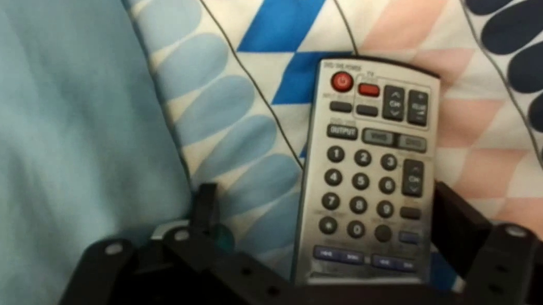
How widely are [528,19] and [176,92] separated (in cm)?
14.4

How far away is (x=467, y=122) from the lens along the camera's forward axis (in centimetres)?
16.1

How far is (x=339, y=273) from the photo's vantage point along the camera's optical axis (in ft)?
0.454

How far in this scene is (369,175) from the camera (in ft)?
0.473

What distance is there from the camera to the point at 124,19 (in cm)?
12.8

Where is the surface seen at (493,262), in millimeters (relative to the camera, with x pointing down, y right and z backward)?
(27, 54, -97)

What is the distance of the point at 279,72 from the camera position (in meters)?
0.151

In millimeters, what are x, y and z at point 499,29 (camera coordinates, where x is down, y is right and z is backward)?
(-50, 92, -158)

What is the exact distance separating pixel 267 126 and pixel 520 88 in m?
0.105

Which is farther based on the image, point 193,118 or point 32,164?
point 193,118

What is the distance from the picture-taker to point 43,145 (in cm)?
9.9

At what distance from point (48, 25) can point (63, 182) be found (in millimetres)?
44

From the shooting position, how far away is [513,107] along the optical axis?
0.161 meters

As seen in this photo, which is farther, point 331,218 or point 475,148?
point 475,148

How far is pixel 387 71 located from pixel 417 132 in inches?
1.04

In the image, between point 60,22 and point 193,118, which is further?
point 193,118

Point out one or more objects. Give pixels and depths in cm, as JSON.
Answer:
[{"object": "grey remote control", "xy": [366, 185], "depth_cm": 14.3}]

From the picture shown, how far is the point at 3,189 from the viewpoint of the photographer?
93 mm
